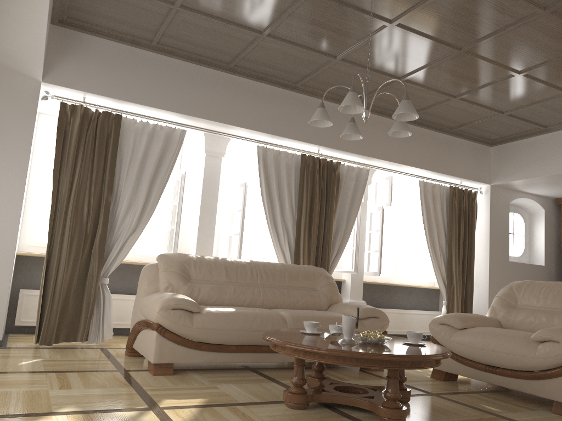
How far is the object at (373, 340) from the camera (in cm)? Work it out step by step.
Edges: (354, 336), (391, 339)
True size ≈ 22.7 cm
Apparent size = √((391 - 354)² + (339 - 336)²) = 37 px
Focal length ≈ 490 px
Distance from the camera = focal length · true size / apparent size = 490 · 22.7 / 37 = 300.6 cm
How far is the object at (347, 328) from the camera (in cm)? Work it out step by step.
Edges: (358, 307), (354, 343)
True size ≈ 21.4 cm
Apparent size = √((358 - 354)² + (343 - 307)²) = 36 px
Distance from the camera = focal length · true size / apparent size = 490 · 21.4 / 36 = 291.3 cm
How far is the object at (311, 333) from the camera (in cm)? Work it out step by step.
Edges: (299, 331), (321, 333)
True size ≈ 14.8 cm
Apparent size = √((321 - 299)² + (333 - 331)²) = 22 px
Distance from the camera = focal length · true size / apparent size = 490 · 14.8 / 22 = 329.6 cm
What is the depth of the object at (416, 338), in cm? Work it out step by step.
Edges: (406, 336), (424, 336)
True size ≈ 10.9 cm
Apparent size = 424 - 406 = 18 px
Distance from the camera = focal length · true size / apparent size = 490 · 10.9 / 18 = 296.7 cm
